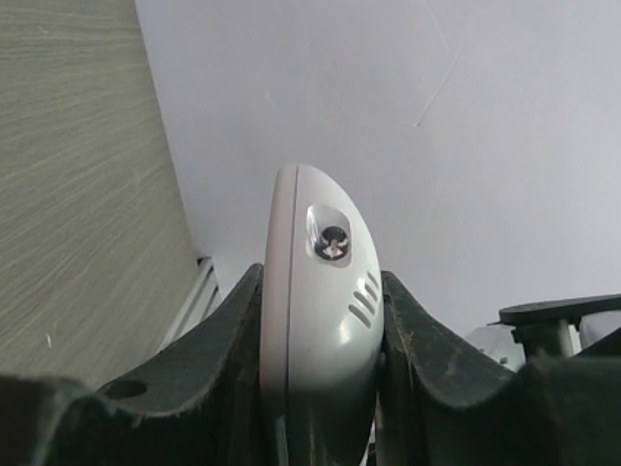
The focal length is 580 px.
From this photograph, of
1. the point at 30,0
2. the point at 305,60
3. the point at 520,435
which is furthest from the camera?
the point at 305,60

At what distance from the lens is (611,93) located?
2.278ft

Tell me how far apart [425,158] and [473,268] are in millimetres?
169

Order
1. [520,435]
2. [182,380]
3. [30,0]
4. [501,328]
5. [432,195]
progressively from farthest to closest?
[432,195]
[501,328]
[30,0]
[182,380]
[520,435]

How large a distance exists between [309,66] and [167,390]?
2.146 ft

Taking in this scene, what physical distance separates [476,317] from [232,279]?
1.121 feet

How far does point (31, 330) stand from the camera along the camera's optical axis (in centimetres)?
35.6

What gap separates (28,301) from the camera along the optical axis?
0.356 meters

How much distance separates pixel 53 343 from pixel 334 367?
1.119 ft

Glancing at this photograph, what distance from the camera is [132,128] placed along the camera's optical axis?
1.904 feet

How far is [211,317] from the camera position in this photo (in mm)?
108

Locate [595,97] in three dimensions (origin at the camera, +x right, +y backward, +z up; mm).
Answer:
(358, -697, 170)

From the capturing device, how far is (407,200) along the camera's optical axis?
2.443 feet

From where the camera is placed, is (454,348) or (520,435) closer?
(520,435)

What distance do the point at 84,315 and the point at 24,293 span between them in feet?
0.242

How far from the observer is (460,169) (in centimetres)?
73.1

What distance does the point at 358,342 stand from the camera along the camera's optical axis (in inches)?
3.45

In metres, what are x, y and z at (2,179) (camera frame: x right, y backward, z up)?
(-0.183, -0.347, 0.032)

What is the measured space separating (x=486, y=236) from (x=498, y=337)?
0.273 meters

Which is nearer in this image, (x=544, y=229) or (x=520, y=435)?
(x=520, y=435)

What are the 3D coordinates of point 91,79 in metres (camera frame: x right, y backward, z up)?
(-0.188, -0.497, 0.132)

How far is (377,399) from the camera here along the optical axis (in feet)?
0.341

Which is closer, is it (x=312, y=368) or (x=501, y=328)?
(x=312, y=368)
